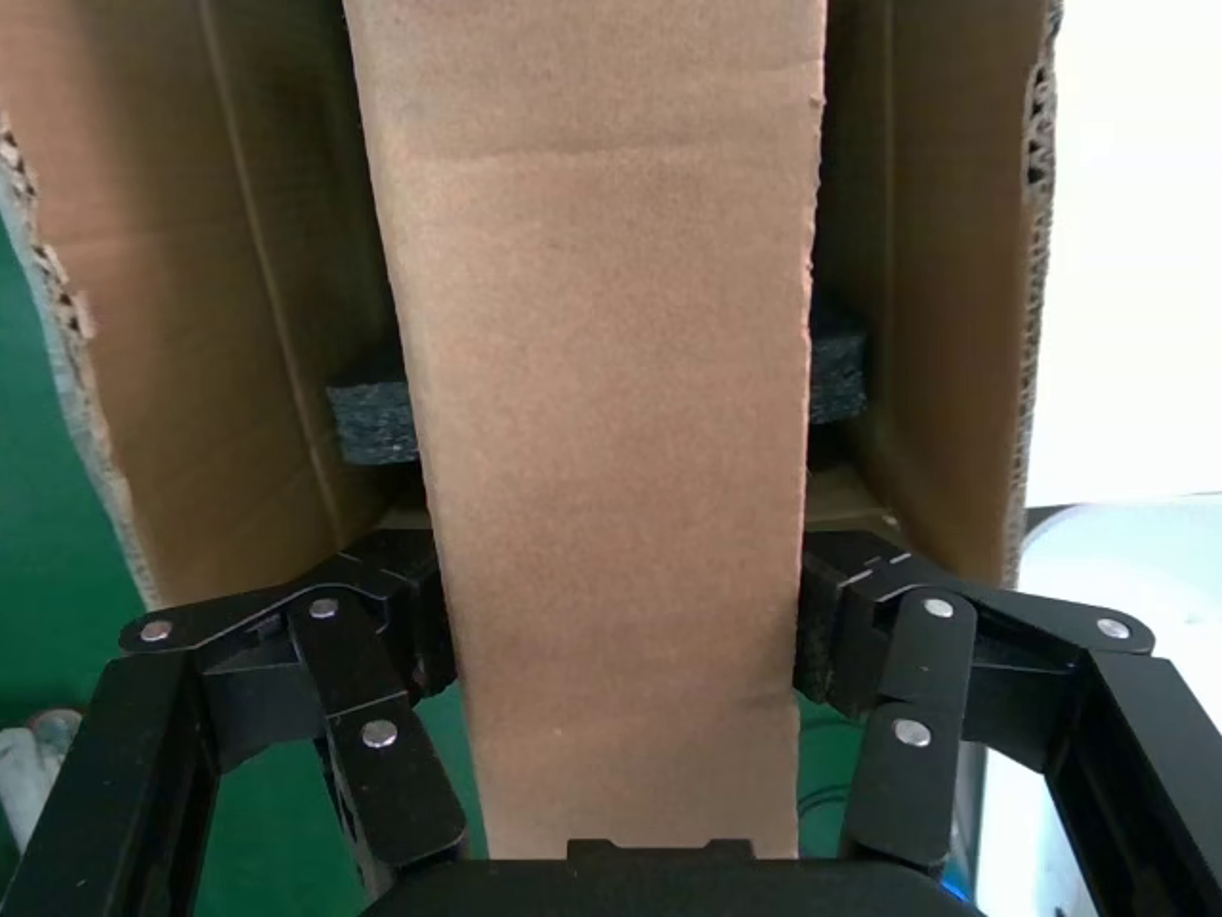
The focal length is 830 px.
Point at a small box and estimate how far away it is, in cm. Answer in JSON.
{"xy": [596, 381], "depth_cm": 11.5}
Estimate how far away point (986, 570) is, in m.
0.282
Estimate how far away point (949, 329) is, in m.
0.298
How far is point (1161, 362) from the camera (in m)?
0.426
